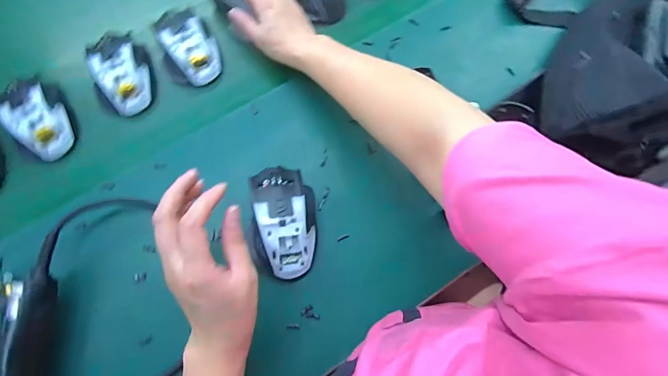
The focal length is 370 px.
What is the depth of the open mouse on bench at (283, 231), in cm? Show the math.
Edges: (281, 166), (287, 281)
Physical span ≈ 12.1 cm
Span in the image = √((287 − 281)² + (281 − 166)²) = 115 px
Distance from the camera = focal length × physical span ÷ span in the image = 370 × 12.1 ÷ 115 = 38.9 cm
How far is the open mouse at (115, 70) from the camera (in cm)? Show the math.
Edges: (122, 33), (122, 116)
Physical span ≈ 10.5 cm
Span in the image = 116 − 33 = 83 px
Distance from the camera = focal length × physical span ÷ span in the image = 370 × 10.5 ÷ 83 = 46.8 cm
